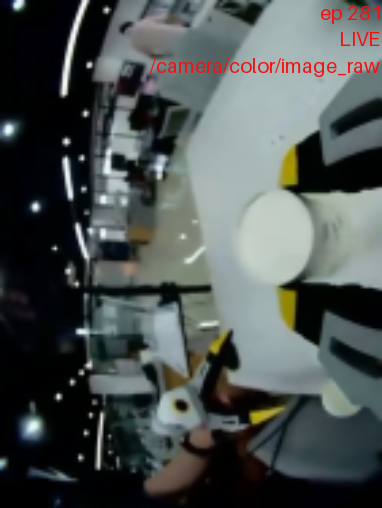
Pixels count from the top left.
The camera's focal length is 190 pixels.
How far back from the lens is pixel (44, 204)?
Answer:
roughly 301.3 cm
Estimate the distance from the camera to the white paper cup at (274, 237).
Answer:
roughly 9.0 cm
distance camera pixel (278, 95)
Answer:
roughly 34.9 cm
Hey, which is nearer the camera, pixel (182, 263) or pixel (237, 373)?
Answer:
pixel (237, 373)
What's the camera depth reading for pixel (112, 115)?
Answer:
roughly 380.1 cm
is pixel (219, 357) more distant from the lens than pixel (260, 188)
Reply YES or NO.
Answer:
NO
